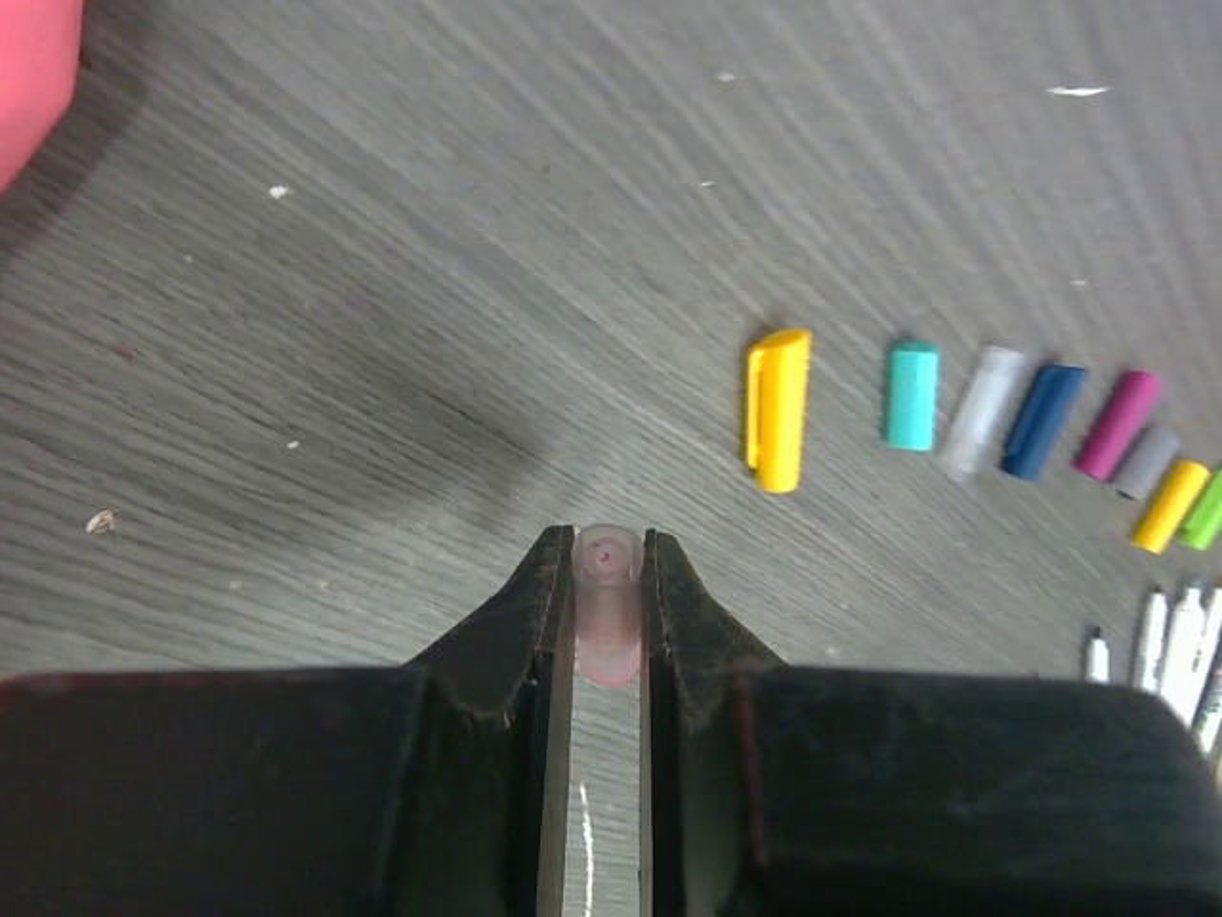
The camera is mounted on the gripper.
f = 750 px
Question: Longest visible extent of the thick orange-capped marker near (778,362) in cm? Digits only.
Answer: 4.1

Question: Roughly how far is the thick orange-capped marker near (778,362) from the pink pen near (1135,396) in the actual scene in cm? Digits only.
Answer: 17.9

Question: Does the thick orange-capped marker near (778,362) fit in 3.6cm of space side to side?
Answer: yes

Question: Which of these two is further from the camera: the pink pen near (1135,396), the thick orange-capped marker near (778,362)?
Answer: pink pen

